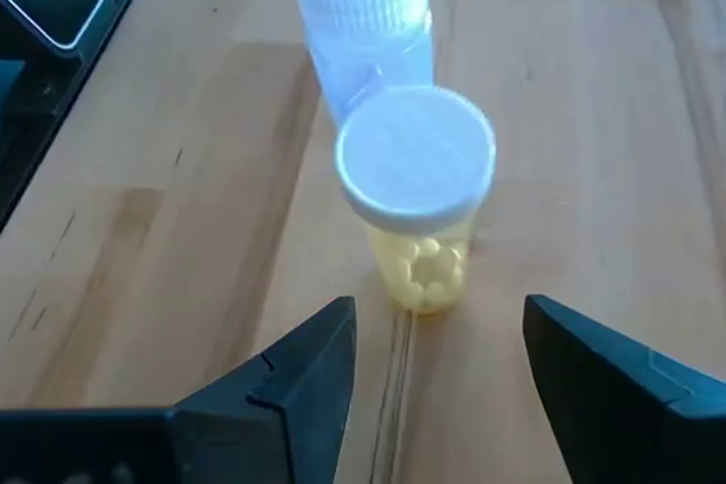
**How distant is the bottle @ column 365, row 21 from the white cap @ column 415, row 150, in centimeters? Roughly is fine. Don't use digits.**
Five centimetres

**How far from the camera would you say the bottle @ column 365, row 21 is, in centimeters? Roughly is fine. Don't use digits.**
Ten centimetres

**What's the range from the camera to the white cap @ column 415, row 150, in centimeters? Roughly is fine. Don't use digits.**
Seven centimetres

